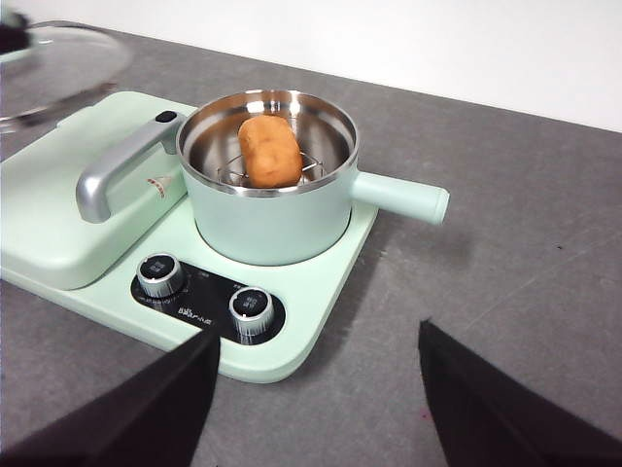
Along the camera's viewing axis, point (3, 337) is 392 mm out.
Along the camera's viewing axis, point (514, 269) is 461 mm out.
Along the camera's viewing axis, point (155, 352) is 385 mm out.
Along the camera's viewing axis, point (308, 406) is 354 mm out.
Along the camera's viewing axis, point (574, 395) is 366 mm out.
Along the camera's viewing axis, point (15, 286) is 431 mm out.
